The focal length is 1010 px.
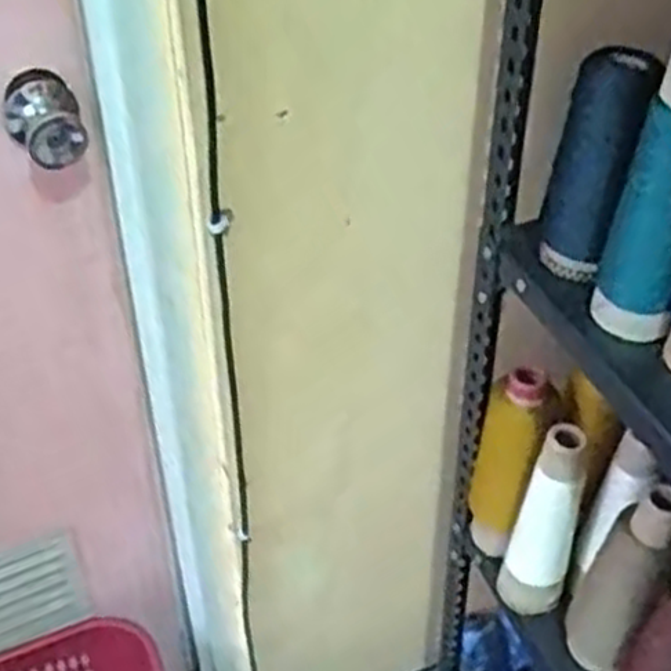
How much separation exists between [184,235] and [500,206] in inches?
10.46

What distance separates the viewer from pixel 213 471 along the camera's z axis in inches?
39.98

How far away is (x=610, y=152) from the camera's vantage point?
29.67 inches

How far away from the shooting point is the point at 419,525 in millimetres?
1140

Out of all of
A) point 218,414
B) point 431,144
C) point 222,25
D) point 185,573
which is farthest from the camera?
point 185,573

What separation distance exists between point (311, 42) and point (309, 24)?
1.4 cm

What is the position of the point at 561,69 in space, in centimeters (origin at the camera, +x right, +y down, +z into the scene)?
(18.5, -21.8, 82.7)

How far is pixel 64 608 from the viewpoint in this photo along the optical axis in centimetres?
120.7

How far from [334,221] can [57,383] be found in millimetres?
423

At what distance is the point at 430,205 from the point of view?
894 mm

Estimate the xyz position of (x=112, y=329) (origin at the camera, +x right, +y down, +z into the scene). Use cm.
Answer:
(-24.1, -0.6, 109.5)

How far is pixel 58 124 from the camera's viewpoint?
0.82 meters

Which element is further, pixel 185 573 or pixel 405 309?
pixel 185 573

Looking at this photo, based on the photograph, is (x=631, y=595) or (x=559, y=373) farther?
(x=559, y=373)

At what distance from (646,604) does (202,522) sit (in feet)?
1.51

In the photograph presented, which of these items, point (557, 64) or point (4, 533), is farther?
point (4, 533)

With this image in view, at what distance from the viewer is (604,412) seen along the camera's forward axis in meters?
0.92

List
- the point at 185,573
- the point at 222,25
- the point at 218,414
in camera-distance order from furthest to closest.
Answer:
the point at 185,573 > the point at 218,414 > the point at 222,25

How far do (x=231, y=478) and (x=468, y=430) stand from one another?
24.4 centimetres

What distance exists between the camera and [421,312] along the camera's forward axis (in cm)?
97.9

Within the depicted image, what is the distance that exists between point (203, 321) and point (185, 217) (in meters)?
0.11

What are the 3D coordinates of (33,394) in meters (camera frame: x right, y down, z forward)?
(-0.335, 0.065, 1.124)

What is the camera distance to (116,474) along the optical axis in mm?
1227
